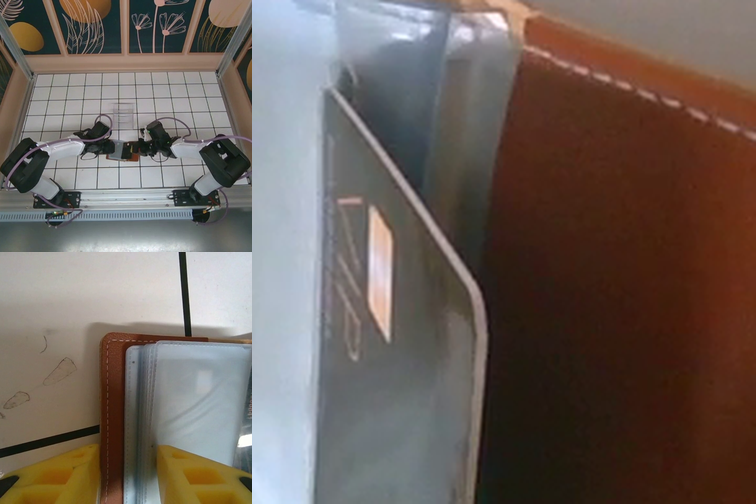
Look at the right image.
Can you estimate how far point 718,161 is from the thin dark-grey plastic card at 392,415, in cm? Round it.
Best guess: 4cm.
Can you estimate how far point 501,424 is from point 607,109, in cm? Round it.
Best guess: 3cm.
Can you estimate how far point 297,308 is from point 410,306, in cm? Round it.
Best guess: 3cm.
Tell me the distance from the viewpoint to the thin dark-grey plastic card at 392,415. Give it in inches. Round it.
I'd estimate 4in.
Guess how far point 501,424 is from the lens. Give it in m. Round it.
Depth: 0.11m.
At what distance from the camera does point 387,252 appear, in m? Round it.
About 0.11m from the camera.
